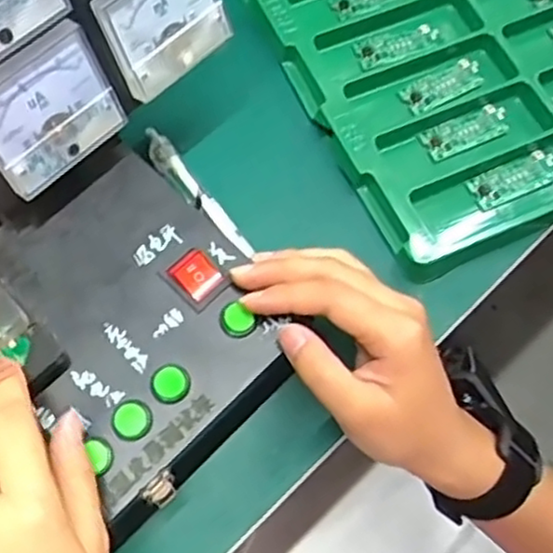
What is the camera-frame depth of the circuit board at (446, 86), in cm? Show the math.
Edge pixels: (402, 100), (478, 63)
Physical size across the line of sight ≈ 5.5 cm
Size in pixels = √((478 − 402)² + (100 − 63)²) = 85 px
Focal length ≈ 690 px
Distance from the camera = focal length × physical size ÷ size in pixels = 690 × 5.5 ÷ 85 = 44.6 cm
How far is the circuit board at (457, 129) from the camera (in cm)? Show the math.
Edge pixels: (424, 147), (507, 113)
Physical size across the line of sight ≈ 5.6 cm
Size in pixels = √((507 − 424)² + (147 − 113)²) = 90 px
Distance from the camera = focal length × physical size ÷ size in pixels = 690 × 5.6 ÷ 90 = 42.9 cm
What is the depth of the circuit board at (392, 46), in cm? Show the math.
Edge pixels: (356, 56), (441, 32)
Physical size across the line of sight ≈ 5.9 cm
Size in pixels = √((441 − 356)² + (56 − 32)²) = 88 px
Distance from the camera = focal length × physical size ÷ size in pixels = 690 × 5.9 ÷ 88 = 46.3 cm
